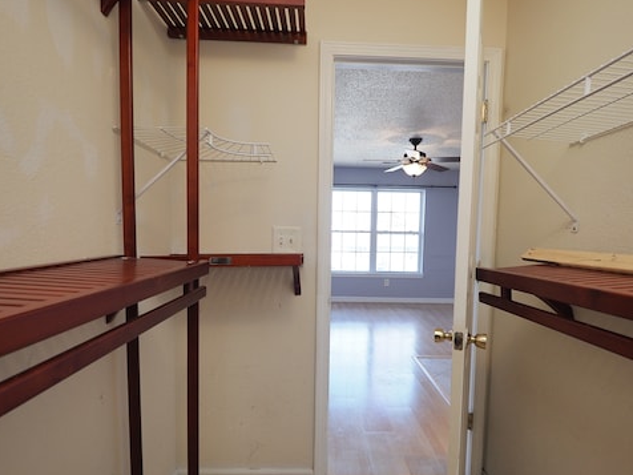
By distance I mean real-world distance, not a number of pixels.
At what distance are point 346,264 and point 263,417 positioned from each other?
15.0ft

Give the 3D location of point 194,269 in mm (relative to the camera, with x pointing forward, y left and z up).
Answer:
(886, 322, -88)

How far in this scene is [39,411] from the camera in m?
0.79

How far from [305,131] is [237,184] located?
1.31ft

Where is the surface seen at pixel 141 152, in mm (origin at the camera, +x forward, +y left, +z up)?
(1271, 651, 314)

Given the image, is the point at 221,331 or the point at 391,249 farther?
the point at 391,249

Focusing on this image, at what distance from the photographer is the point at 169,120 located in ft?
4.99

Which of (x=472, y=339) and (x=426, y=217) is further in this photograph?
(x=426, y=217)

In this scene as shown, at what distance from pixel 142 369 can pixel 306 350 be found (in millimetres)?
692

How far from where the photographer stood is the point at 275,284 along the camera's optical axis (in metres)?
1.57

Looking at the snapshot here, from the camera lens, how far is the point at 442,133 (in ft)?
12.7

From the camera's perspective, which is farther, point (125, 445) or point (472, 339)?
point (125, 445)

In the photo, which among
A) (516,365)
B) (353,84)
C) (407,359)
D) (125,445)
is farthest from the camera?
(407,359)

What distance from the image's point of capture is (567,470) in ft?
3.52

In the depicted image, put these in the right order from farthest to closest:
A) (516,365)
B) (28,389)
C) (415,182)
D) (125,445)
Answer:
1. (415,182)
2. (516,365)
3. (125,445)
4. (28,389)

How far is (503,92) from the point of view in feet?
5.12

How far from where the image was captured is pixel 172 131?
4.55 feet

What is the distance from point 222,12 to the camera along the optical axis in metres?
1.30

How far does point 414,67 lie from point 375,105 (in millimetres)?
1537

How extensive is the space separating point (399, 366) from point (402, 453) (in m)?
1.37

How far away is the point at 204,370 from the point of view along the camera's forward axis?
1.56m

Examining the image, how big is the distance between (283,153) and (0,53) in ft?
3.20

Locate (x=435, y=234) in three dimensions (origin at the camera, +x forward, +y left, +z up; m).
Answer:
(5.89, -2.15, 0.03)
